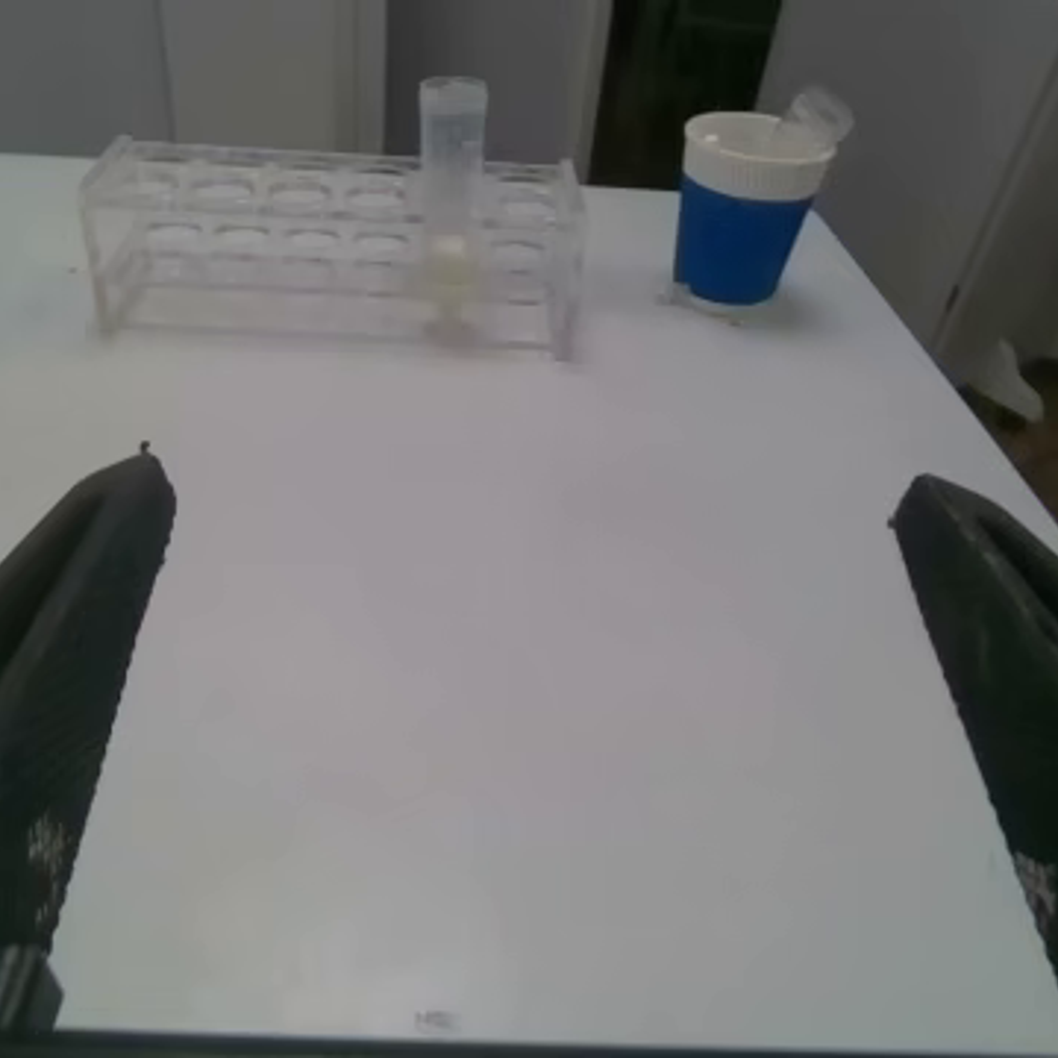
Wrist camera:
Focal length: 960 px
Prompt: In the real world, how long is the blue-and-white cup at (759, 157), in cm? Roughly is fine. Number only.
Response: 10

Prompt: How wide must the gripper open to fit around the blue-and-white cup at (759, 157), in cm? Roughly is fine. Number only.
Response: 7

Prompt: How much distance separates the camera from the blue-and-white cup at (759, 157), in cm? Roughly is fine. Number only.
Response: 47

